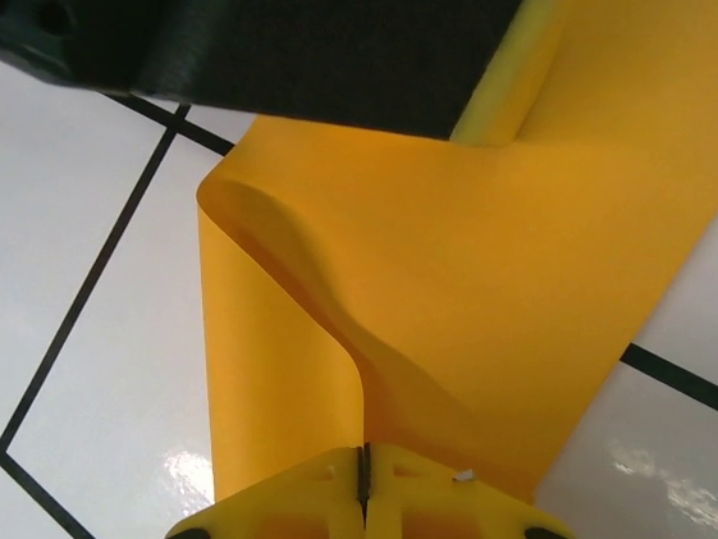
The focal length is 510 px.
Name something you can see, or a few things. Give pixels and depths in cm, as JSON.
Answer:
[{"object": "sheet", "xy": [483, 272], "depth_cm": 10.3}]

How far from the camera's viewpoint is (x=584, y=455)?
92 mm

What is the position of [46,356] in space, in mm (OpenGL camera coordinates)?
(-84, -23, -133)

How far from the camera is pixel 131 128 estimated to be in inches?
5.42

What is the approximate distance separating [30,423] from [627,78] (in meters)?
0.16

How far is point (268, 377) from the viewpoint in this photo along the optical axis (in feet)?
0.36

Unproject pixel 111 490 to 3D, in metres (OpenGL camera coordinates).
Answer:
(-0.060, -0.054, -0.120)

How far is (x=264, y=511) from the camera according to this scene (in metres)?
0.07

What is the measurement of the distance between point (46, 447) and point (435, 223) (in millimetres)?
114

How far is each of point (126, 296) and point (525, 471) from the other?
103 millimetres

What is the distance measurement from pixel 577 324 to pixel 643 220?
0.02m

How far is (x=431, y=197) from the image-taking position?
0.11m

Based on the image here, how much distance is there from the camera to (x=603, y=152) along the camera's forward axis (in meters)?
0.10

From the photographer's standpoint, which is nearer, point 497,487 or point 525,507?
point 525,507

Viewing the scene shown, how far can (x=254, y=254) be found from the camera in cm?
11.6

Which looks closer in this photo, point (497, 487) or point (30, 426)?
point (497, 487)

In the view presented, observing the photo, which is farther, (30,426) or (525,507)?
(30,426)

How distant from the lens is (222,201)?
0.12 m
